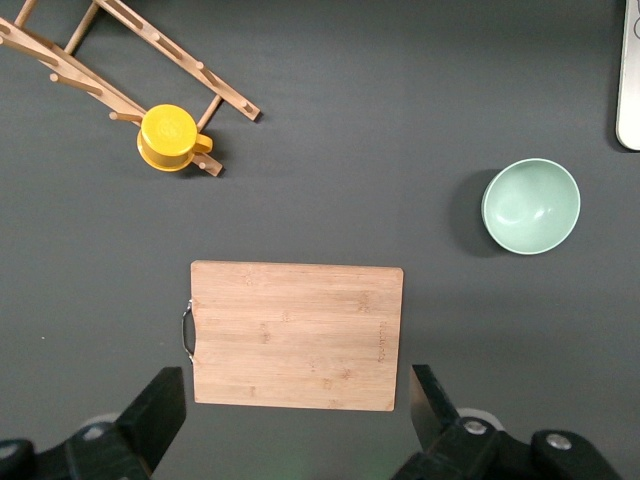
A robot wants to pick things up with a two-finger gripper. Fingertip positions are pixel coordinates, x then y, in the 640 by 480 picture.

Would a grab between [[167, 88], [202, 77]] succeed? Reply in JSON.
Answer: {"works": false, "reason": "finger_hits_object"}

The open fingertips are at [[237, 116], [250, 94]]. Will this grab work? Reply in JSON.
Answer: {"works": true}

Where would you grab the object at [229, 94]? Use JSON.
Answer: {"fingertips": [[200, 94], [225, 61]]}

